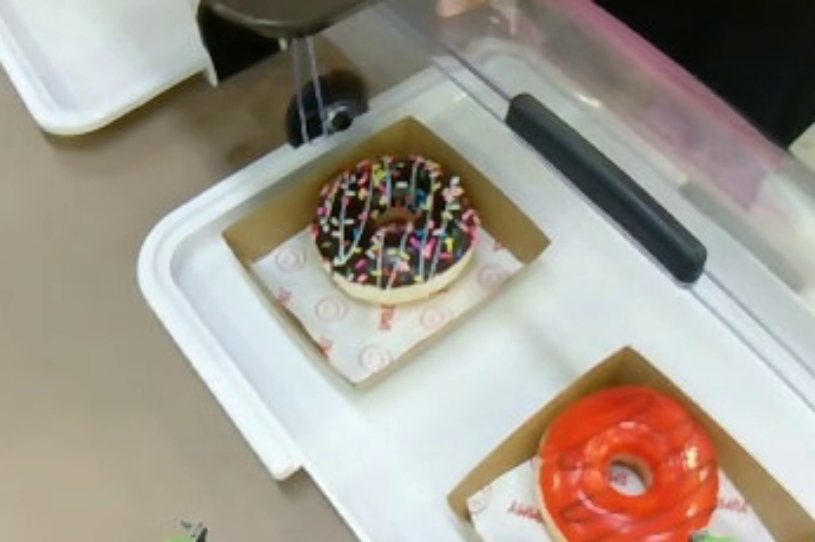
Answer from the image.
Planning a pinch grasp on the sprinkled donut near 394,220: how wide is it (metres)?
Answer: I'd estimate 0.09 m.
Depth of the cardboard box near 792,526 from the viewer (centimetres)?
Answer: I'd say 40 cm.
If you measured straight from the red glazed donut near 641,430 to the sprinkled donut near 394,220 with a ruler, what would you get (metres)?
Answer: It's about 0.18 m.
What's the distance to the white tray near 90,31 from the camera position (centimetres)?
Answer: Estimated at 62 cm.
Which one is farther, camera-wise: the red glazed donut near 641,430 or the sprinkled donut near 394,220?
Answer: The sprinkled donut is further.
